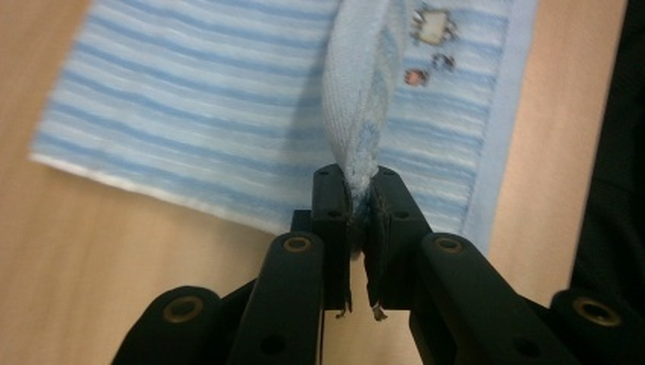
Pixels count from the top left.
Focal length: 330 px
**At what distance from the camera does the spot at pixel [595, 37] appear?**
about 18.1 centimetres

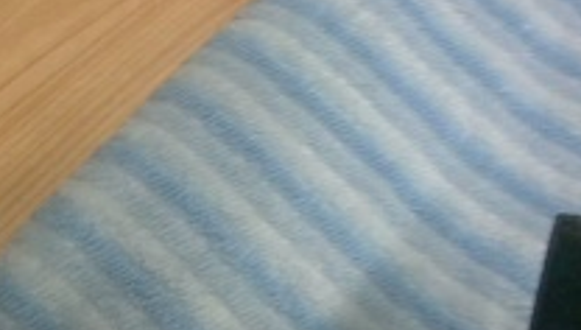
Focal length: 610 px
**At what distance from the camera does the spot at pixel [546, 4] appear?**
about 18.3 centimetres

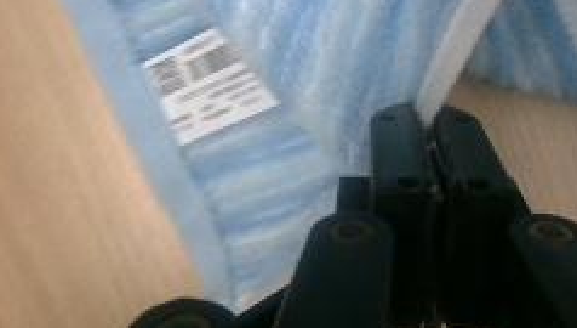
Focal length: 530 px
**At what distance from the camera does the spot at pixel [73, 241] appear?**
about 17.3 centimetres

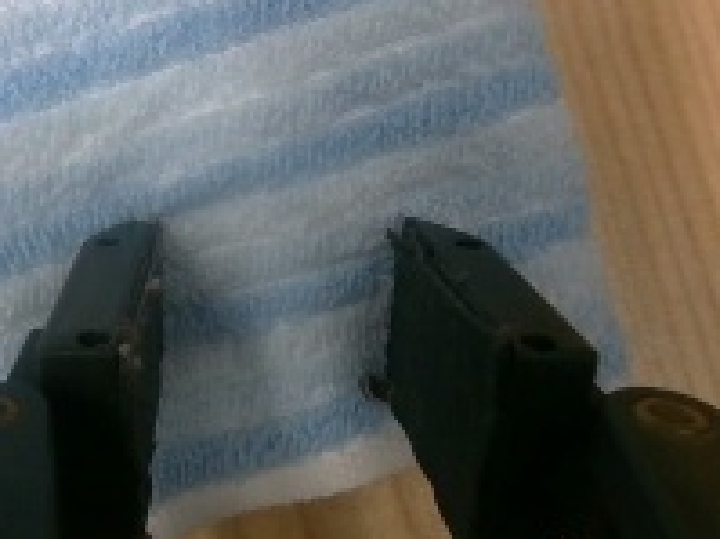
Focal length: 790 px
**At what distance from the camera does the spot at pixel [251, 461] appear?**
about 11.9 centimetres

